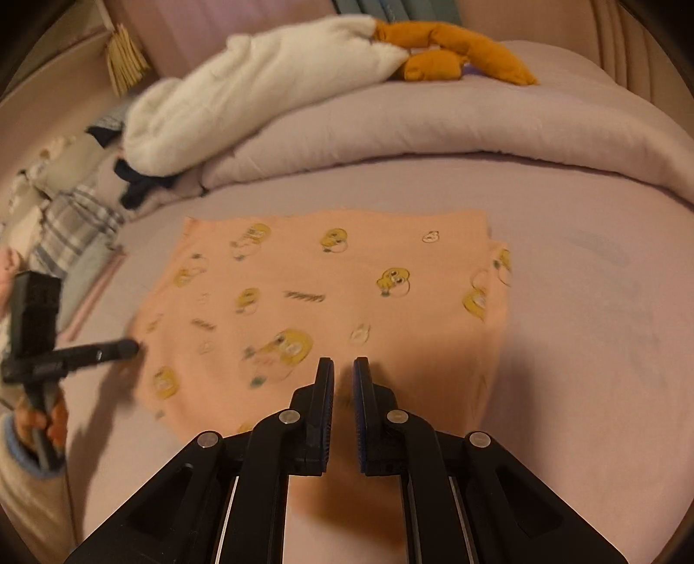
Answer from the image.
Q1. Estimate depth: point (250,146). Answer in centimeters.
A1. 32.7 cm

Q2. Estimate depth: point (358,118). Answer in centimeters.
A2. 27.4 cm

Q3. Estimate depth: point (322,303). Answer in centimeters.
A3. 19.4 cm

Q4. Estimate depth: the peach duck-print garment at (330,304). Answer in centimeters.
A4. 19.3 cm

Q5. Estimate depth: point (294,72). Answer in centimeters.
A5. 28.5 cm

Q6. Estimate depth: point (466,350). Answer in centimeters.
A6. 15.7 cm

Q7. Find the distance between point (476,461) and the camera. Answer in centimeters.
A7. 6.0 cm

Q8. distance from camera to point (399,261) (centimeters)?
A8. 20.5 cm

